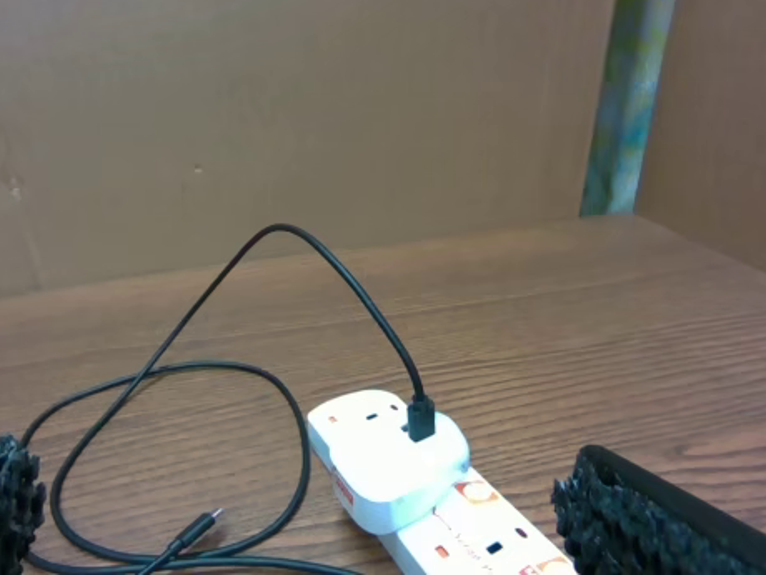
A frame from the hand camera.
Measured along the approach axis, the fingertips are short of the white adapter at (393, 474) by 12.7 cm.
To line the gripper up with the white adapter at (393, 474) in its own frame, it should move 4.0 cm to the right and 12.8 cm down.
